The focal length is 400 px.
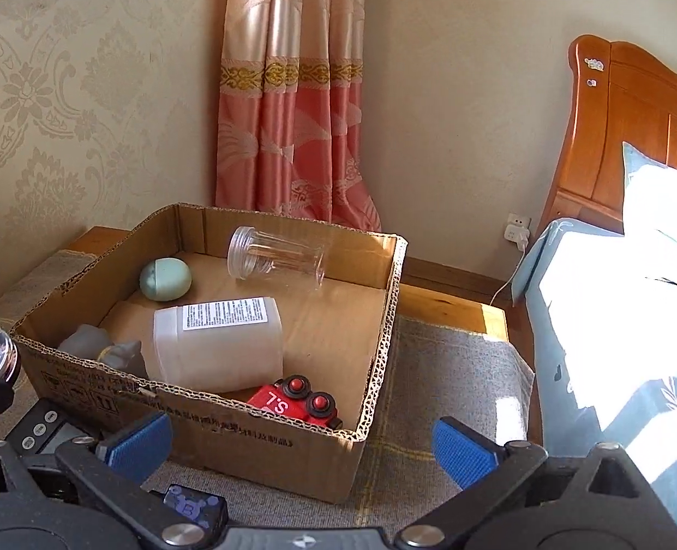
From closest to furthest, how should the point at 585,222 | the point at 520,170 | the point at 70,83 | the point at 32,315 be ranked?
the point at 32,315
the point at 70,83
the point at 585,222
the point at 520,170

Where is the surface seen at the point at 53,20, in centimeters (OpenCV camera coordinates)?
(-33.7, -33.4, 33.6)

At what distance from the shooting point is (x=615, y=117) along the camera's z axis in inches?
38.87

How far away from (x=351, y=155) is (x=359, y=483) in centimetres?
114.9

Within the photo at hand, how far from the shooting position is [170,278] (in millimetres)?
363

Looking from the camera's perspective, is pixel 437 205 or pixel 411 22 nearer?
pixel 411 22

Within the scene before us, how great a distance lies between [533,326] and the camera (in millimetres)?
1079

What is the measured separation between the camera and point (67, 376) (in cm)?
21.5

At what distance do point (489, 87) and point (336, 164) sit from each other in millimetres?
605

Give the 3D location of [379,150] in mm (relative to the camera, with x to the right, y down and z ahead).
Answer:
(146, -435, 1368)

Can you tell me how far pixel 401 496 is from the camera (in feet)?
0.794

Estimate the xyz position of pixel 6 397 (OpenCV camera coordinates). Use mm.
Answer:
(-148, 51, 131)

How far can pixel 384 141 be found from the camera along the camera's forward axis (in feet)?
4.425

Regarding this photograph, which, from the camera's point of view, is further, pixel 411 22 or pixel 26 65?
pixel 411 22

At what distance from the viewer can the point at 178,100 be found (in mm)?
690

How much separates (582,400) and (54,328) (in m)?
0.878

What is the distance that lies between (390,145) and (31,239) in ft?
3.832

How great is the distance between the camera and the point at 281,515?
221 millimetres

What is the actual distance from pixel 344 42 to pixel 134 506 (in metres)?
1.083

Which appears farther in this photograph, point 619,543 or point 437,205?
point 437,205

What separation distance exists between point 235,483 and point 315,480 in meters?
0.060

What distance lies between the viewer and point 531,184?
51.67 inches

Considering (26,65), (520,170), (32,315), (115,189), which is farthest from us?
(520,170)
